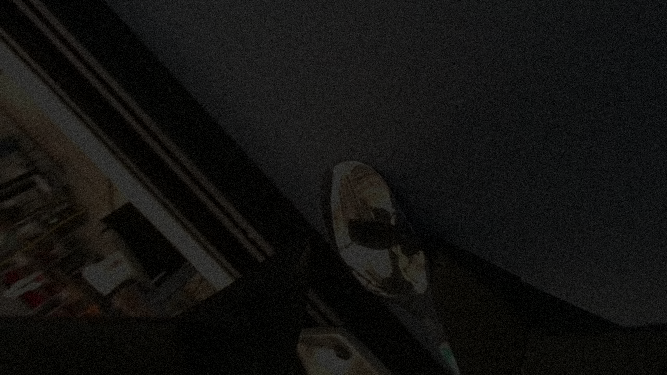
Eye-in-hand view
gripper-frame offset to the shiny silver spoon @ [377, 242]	0.2 cm to the right; 0.4 cm up; 0.3 cm back
